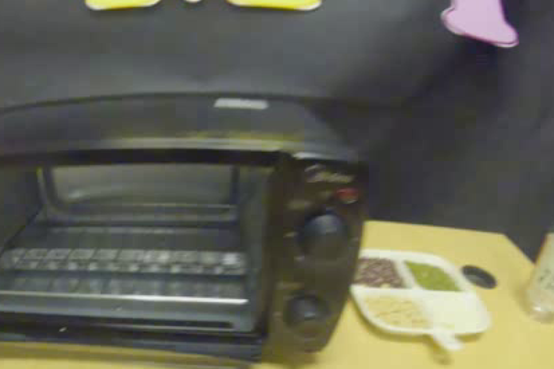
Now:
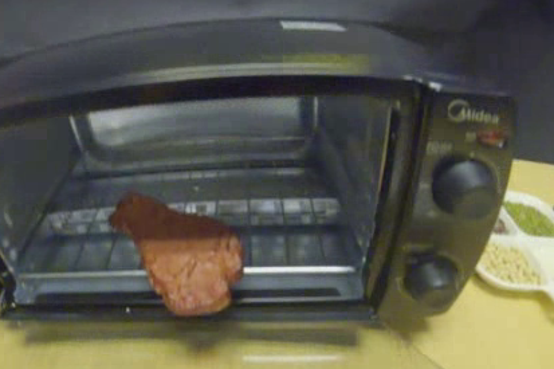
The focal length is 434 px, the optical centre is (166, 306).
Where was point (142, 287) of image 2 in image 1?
[77, 313]
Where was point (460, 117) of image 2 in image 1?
[315, 178]
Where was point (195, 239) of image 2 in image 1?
[125, 279]
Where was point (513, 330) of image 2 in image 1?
[396, 367]
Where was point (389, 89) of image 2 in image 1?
[266, 163]
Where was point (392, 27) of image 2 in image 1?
[322, 103]
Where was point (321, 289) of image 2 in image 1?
[217, 322]
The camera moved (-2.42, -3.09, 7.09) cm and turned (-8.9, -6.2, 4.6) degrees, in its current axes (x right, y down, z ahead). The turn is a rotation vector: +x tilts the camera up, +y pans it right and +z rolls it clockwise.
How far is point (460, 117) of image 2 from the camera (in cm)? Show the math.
Match in image 1: (315, 178)
Lens distortion: too large to triangulate
Depth ≈ 14.8 cm
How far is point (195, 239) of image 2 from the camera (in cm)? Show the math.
Match in image 1: (125, 279)
Lens distortion: too large to triangulate
Depth ≈ 27.4 cm
